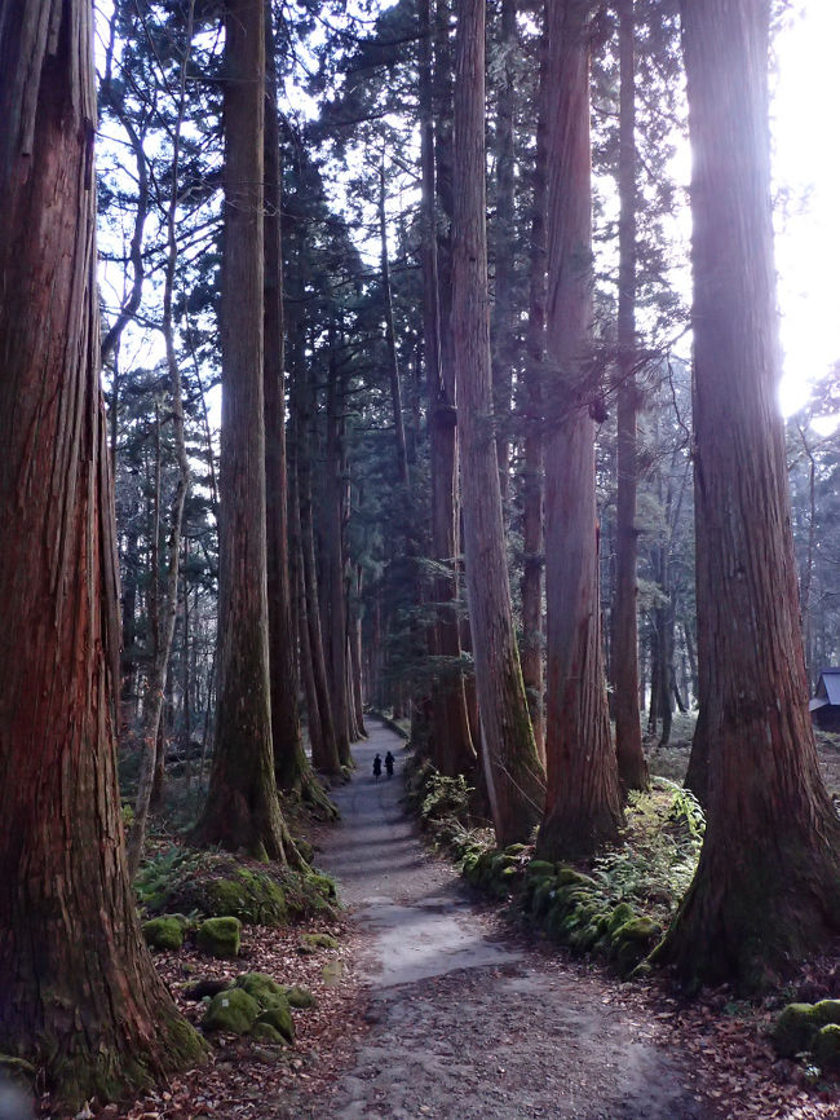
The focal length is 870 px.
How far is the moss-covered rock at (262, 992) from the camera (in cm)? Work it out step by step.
Edge pixels: (245, 973), (286, 1007)
True span ≈ 35.6 cm
Apparent span = sqrt((286 - 245)^2 + (1007 - 973)^2) = 53 px
Distance from the camera = focal length * true span / apparent span = 870 * 35.6 / 53 = 584.4 cm
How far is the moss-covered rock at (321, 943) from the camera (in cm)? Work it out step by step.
Edge pixels: (297, 947), (338, 941)
True span ≈ 39.4 cm
Apparent span = sqrt((338 - 297)^2 + (947 - 941)^2) = 41 px
Distance from the camera = focal length * true span / apparent span = 870 * 39.4 / 41 = 836.0 cm
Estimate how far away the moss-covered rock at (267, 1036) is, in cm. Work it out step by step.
Edge pixels: (252, 1029), (288, 1043)
True span ≈ 23.1 cm
Apparent span = sqrt((288 - 252)^2 + (1043 - 1029)^2) = 39 px
Distance from the camera = focal length * true span / apparent span = 870 * 23.1 / 39 = 515.3 cm
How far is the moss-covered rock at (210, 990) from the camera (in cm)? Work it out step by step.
Edge pixels: (182, 995), (231, 983)
True span ≈ 32.7 cm
Apparent span = sqrt((231 - 182)^2 + (995 - 983)^2) = 50 px
Distance from the camera = focal length * true span / apparent span = 870 * 32.7 / 50 = 569.0 cm
